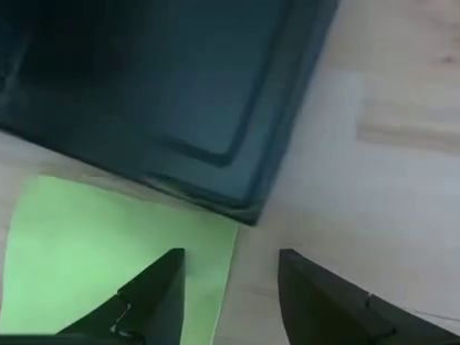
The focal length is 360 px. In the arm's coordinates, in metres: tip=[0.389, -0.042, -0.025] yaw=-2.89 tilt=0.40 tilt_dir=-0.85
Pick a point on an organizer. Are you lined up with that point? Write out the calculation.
Organizer: at (175, 100)
Spot straight below the gripper: (232, 261)
Error right in the picture ≈ -0.016 m
Error up in the picture ≈ 0.047 m
Picture right, in the arm's axes = (cos(yaw), sin(yaw)) = (cos(-2.89), sin(-2.89)) = (-0.969, -0.249)
Picture up, in the arm's axes = (-sin(yaw), cos(yaw)) = (0.249, -0.969)
Move = error right · picture right + error up · picture up = -0.016 · (-0.969, -0.249) + 0.047 · (0.249, -0.969) = (0.027, -0.042) m
Target = tip + move = (0.389, -0.042) + (0.027, -0.042) = (0.416, -0.084) m
Length of the move = √(0.027² + (-0.042)²) = 0.050 m
Lined up (within 0.02 m)? 0.050 ≥ 0.02, so no
